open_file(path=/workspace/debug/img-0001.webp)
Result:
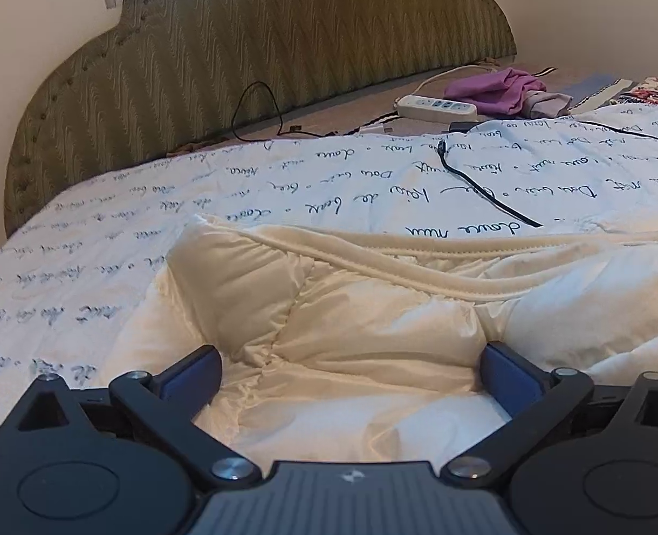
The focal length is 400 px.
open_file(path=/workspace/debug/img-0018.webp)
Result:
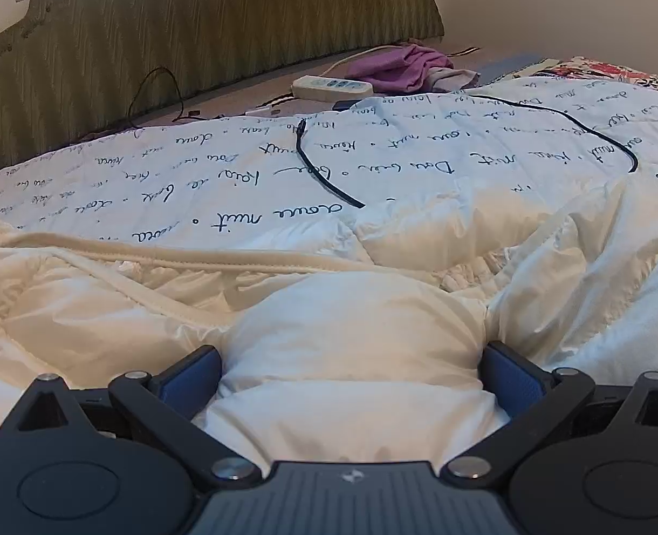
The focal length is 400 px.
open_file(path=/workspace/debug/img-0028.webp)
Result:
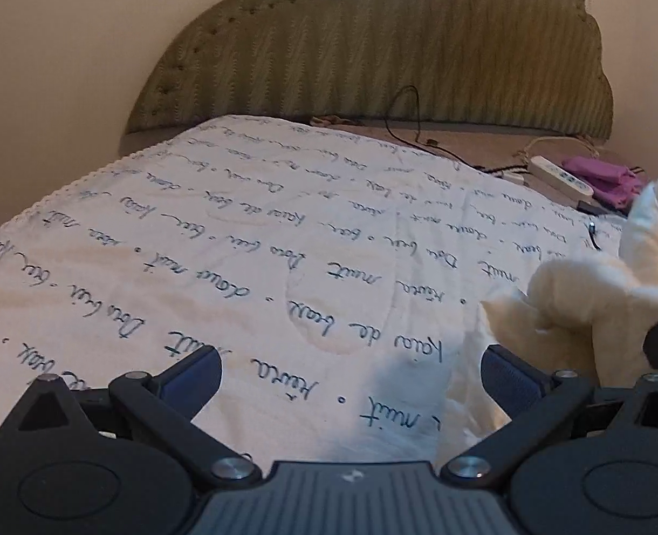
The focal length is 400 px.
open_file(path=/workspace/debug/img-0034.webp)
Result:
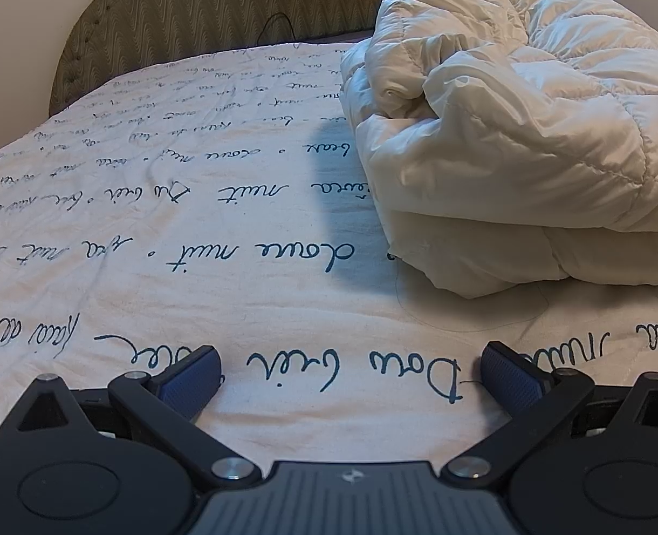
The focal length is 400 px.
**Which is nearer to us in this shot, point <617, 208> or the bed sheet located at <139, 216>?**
Point <617, 208>

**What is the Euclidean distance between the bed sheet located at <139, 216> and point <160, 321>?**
10.2 cm

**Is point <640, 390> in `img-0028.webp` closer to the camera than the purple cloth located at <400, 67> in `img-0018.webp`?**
Yes

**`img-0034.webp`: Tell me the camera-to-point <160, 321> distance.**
16.5 cm

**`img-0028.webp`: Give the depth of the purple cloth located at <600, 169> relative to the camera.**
84.4 cm

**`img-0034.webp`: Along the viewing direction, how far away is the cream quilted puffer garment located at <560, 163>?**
11.1 cm

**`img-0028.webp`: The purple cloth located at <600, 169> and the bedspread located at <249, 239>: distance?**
92.3 cm

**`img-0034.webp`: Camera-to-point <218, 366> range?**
13.6 cm

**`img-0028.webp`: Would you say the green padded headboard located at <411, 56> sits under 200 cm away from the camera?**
Yes

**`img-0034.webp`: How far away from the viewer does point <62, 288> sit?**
18.6 cm

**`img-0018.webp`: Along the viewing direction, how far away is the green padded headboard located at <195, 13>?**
86.0 cm

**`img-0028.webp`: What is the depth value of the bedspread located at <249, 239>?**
36.8 cm

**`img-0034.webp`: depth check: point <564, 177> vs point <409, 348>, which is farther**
Point <409, 348>

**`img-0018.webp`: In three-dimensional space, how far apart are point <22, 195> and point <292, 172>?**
38.1 cm

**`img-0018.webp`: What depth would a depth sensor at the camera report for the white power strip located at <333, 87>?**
73.8 cm

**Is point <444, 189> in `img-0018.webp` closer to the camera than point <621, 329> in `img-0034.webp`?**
No

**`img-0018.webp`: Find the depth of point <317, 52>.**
122.1 cm

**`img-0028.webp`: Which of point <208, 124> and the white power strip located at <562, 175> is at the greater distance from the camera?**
The white power strip located at <562, 175>

